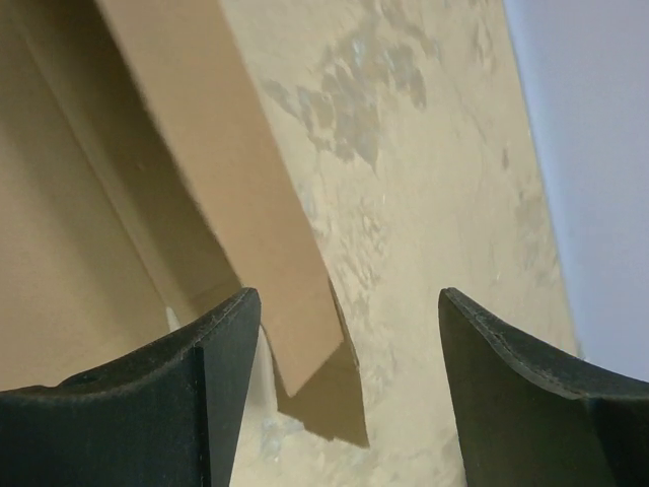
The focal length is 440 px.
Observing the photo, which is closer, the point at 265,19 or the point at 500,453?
the point at 500,453

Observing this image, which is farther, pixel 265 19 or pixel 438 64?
pixel 438 64

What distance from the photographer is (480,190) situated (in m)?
0.47

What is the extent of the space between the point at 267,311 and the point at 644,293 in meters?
0.59

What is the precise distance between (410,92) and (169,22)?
0.874 feet

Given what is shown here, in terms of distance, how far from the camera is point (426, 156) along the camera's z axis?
1.347 feet

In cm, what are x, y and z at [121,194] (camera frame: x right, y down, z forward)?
(-11.3, -2.7, 25.2)

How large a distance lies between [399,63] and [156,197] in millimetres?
239

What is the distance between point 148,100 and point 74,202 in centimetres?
10.4

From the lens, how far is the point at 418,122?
40.1 centimetres

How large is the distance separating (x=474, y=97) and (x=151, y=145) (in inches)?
13.15

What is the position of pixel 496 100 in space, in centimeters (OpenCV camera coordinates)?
(19.1, -15.8, 47.8)

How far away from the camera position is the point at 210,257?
0.28 meters

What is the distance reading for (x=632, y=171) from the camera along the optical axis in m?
0.50

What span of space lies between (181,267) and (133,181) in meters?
0.06

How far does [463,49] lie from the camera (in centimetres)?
43.9

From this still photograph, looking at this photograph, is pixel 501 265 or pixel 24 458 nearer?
pixel 24 458

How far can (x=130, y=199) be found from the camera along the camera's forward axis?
0.26m

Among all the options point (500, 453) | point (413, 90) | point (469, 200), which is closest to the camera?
point (500, 453)

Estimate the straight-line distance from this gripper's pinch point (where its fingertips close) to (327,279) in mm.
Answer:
74

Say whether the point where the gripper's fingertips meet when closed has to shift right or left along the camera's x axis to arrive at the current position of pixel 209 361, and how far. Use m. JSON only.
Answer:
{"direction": "left", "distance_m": 0.033}

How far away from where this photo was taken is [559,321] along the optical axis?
0.60 metres

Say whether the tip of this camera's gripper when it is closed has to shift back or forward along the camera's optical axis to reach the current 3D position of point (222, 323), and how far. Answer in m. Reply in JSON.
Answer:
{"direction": "back", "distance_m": 0.039}

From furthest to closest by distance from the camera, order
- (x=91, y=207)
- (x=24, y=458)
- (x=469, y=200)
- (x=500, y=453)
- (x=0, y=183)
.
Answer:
(x=469, y=200) > (x=91, y=207) > (x=0, y=183) > (x=500, y=453) > (x=24, y=458)

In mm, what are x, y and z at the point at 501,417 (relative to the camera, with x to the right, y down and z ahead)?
(36, 35, 85)

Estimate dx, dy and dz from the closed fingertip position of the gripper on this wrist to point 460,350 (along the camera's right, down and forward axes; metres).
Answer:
(0.029, 0.011, -0.032)

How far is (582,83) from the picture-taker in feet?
1.61
